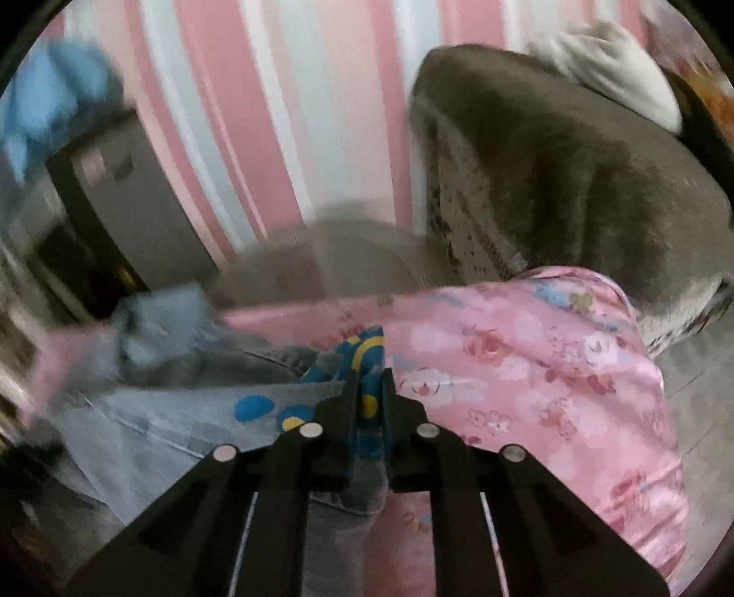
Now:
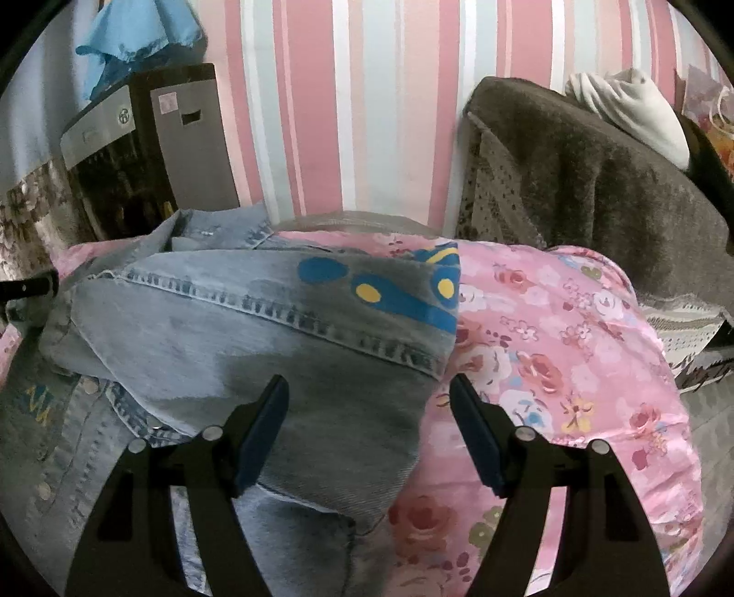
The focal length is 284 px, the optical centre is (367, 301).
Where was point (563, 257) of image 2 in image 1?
[546, 286]
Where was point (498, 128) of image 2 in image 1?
[455, 116]
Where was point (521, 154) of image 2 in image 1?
[486, 151]
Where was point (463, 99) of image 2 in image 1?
[410, 77]
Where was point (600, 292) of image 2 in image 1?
[591, 335]
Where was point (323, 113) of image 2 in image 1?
[257, 125]
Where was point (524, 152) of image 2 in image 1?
[489, 150]
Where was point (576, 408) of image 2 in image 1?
hidden
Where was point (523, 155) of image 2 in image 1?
[489, 153]
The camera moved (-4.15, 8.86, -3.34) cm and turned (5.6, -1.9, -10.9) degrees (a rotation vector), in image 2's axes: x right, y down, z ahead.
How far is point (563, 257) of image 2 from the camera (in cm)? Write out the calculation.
Match in image 1: (546, 286)
Lens distortion: too large to triangulate
Depth by eye ≈ 24.3 cm
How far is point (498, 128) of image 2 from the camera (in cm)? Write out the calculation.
Match in image 1: (455, 116)
Lens distortion: too large to triangulate
Depth by eye ≈ 36.4 cm
